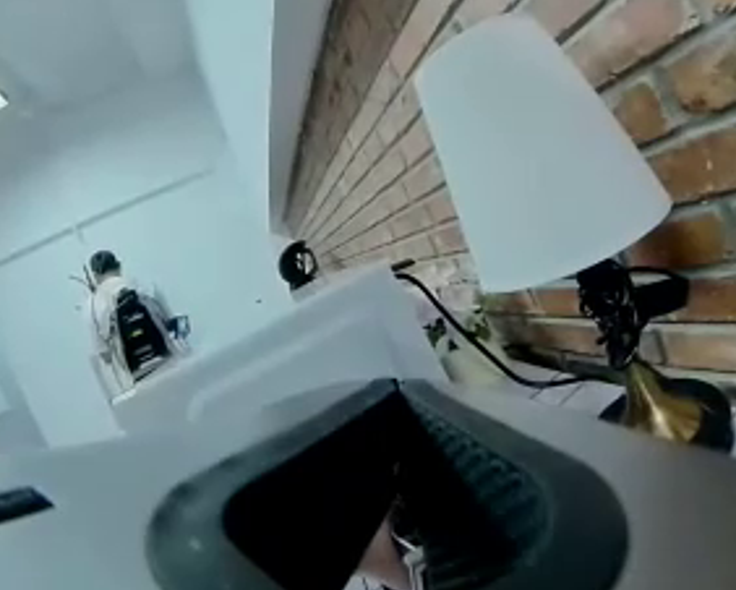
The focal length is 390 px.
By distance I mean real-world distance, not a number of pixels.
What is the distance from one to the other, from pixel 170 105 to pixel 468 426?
11.858ft

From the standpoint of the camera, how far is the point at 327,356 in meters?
0.389

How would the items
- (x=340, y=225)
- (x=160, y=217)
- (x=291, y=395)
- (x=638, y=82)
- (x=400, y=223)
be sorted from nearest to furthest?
(x=638, y=82), (x=291, y=395), (x=400, y=223), (x=340, y=225), (x=160, y=217)

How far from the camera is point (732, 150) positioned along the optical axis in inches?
8.04

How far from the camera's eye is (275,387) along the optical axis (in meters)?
0.381

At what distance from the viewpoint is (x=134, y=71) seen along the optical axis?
103.76 inches

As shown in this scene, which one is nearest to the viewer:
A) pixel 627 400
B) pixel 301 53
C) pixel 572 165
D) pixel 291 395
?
pixel 572 165

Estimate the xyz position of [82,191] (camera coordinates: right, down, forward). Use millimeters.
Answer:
(-2339, -714, 2784)

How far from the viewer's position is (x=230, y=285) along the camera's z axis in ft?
10.140

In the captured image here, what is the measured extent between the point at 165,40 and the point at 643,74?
3.284 m

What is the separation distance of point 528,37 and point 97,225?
3485 millimetres

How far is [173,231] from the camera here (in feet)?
9.764

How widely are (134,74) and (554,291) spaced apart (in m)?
3.528

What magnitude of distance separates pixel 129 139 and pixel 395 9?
321.9 cm

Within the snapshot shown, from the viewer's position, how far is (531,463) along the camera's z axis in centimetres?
7.4

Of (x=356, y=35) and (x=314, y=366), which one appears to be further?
(x=356, y=35)

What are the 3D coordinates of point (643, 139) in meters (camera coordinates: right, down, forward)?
(0.231, -0.118, 0.267)

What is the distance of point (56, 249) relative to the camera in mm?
2775

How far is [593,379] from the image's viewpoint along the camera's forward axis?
47.2 centimetres

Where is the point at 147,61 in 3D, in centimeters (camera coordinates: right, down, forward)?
(-181.2, -175.3, 256.7)

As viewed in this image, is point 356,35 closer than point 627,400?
No

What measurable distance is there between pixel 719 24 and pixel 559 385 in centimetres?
44.6
